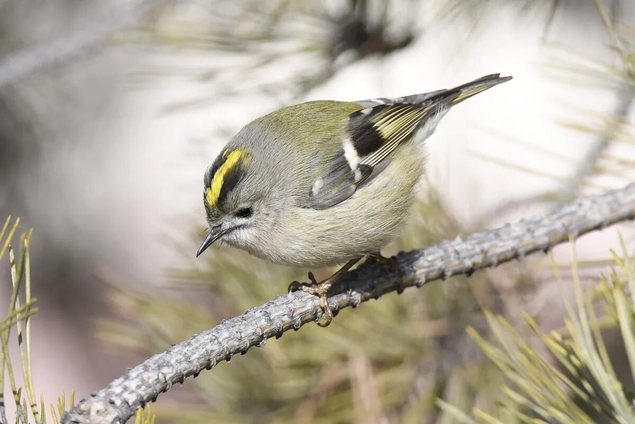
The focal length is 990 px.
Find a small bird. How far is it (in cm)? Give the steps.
Pixel: (326, 180)
Edges: (196, 254), (508, 79)
Span in the image = √((508 − 196)² + (254 − 79)²) = 358 px
Physical span ≈ 8.6 cm
Distance from the camera = focal length × physical span / span in the image = 990 × 8.6 / 358 = 23.8 cm
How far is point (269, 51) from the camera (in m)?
0.259
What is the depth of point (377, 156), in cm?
24.5
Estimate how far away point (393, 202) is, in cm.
23.2
